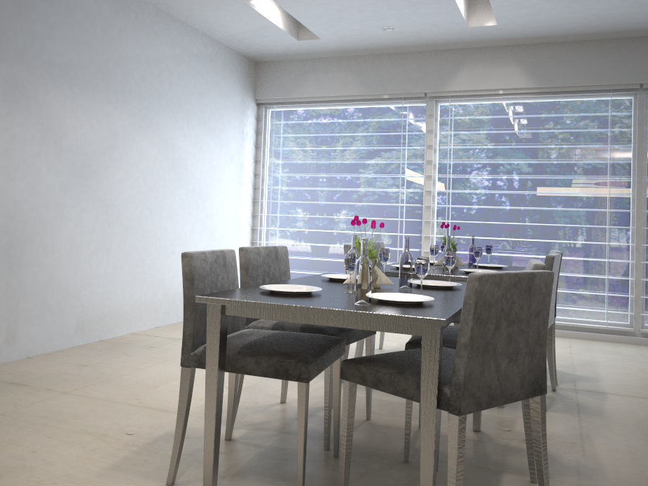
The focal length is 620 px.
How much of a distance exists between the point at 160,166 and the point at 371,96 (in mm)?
2177

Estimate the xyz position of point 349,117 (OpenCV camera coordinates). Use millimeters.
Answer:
(257, -1239, 6072)

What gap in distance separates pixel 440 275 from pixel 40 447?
1944 millimetres

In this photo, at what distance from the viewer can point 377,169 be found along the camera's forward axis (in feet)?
19.6

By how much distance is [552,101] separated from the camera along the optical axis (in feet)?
17.7

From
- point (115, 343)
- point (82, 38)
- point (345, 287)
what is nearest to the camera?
point (345, 287)

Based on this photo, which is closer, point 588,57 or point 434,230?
point 588,57

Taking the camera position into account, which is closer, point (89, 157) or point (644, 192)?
point (89, 157)

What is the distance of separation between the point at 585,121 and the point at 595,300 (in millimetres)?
1535

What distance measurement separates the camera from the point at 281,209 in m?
6.36

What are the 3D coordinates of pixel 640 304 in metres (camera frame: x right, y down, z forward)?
(2.58, 0.50, 5.14)

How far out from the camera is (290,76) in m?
6.11

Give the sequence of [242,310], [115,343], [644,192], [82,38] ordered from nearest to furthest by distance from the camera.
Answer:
[242,310], [82,38], [115,343], [644,192]

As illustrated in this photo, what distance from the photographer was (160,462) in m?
2.27

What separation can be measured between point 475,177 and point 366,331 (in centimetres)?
331

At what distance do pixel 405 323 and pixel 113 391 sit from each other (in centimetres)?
193

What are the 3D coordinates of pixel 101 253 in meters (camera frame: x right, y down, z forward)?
(-1.54, 0.07, 4.29)

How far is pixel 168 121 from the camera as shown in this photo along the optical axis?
16.1ft

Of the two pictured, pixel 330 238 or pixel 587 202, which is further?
pixel 330 238

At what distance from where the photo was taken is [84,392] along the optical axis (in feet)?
10.1

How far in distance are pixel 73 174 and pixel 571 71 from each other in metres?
4.05

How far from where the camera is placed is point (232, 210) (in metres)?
5.98

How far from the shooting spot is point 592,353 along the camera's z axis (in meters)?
4.60
